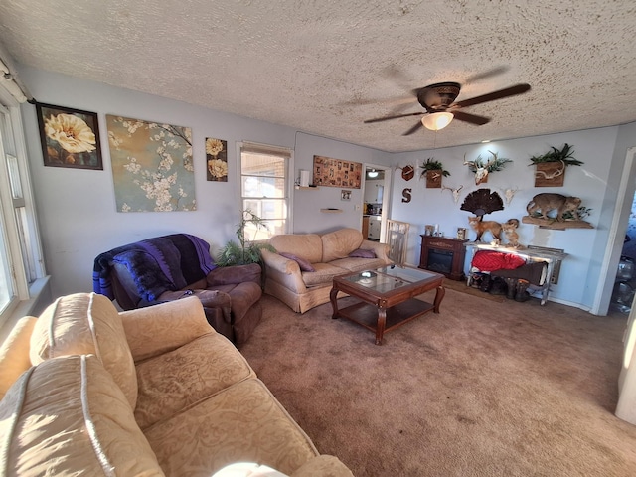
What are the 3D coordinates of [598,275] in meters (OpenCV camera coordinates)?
(3.70, 0.49, 3.22)

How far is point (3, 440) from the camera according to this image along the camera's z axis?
50 centimetres

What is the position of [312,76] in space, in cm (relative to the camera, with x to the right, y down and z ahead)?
(-5, -138, 208)

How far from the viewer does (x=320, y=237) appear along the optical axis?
3.98 metres

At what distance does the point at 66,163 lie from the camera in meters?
2.29

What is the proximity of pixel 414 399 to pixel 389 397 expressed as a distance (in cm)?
18

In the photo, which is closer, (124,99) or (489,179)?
(124,99)

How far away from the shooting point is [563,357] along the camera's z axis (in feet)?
7.44

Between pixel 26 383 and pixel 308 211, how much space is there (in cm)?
369

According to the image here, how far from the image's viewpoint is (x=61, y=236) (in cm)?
234

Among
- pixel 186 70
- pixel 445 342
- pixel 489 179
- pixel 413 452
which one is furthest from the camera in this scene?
pixel 489 179

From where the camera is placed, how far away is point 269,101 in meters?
2.68

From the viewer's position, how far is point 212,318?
6.50 ft

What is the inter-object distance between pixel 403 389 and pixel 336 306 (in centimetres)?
112

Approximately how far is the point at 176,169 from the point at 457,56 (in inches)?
114

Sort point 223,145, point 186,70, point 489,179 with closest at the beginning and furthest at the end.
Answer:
point 186,70
point 223,145
point 489,179

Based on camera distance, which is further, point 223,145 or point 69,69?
point 223,145

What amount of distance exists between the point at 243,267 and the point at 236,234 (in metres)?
0.76

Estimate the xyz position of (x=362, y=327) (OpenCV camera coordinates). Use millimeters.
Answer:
(486, 978, 2688)

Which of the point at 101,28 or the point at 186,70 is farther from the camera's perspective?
the point at 186,70

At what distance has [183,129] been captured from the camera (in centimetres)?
282

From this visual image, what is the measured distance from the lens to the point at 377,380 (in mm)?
1914

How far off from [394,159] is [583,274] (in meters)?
3.60
